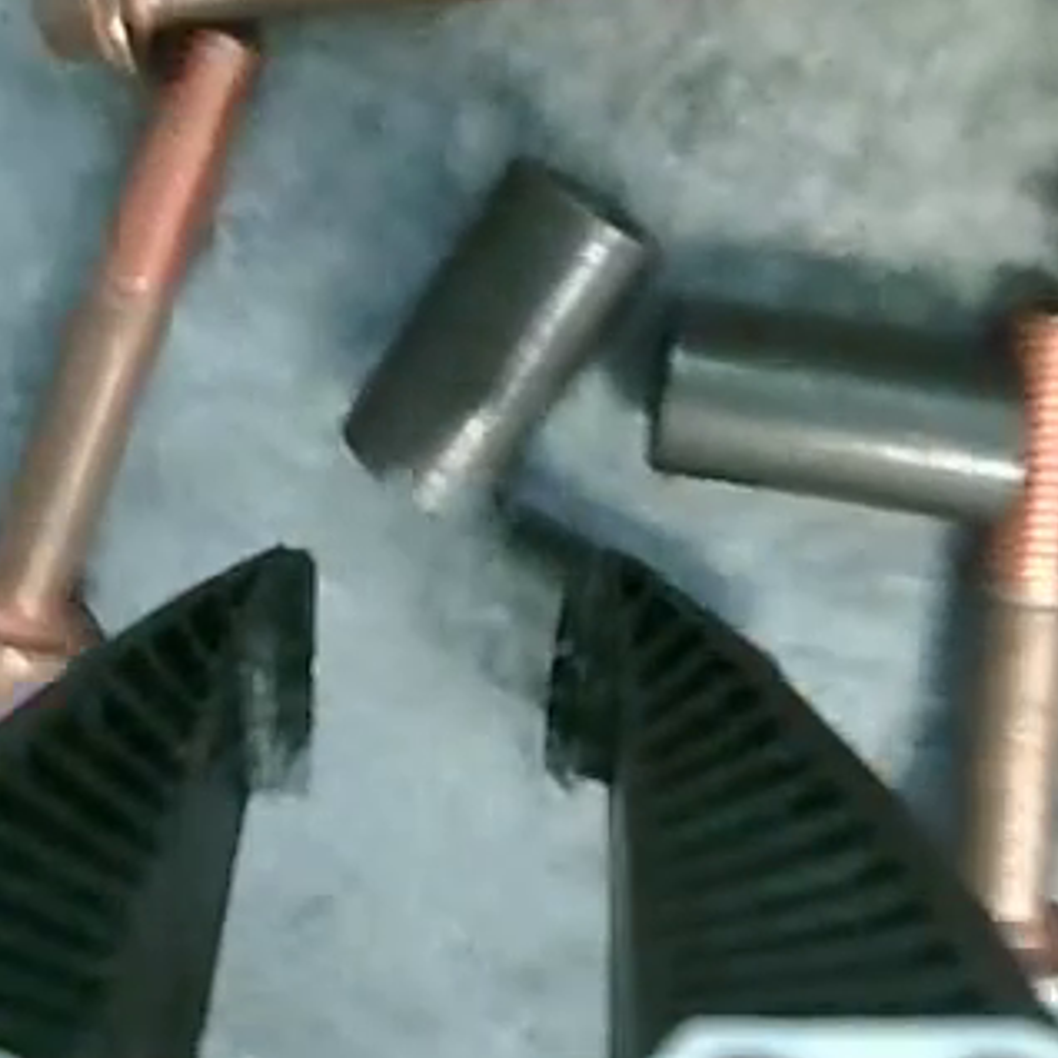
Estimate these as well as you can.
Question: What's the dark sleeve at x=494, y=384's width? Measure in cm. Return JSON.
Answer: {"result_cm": 1.7}

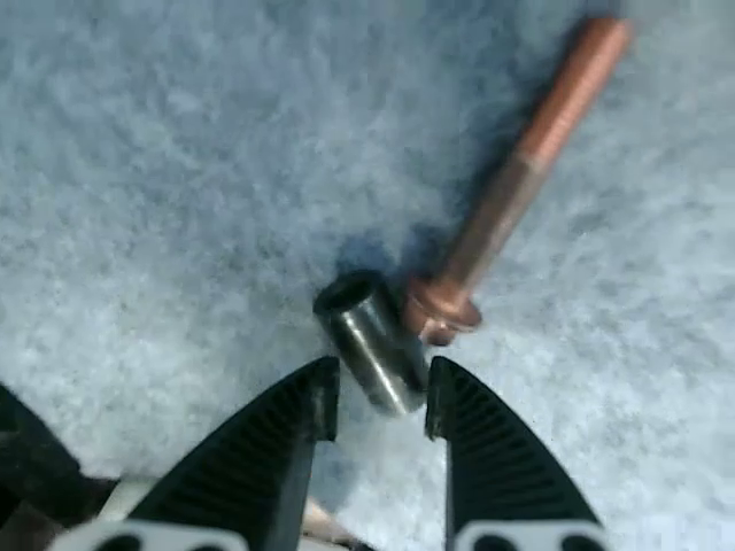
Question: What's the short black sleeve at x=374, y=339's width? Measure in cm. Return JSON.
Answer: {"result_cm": 1.7}

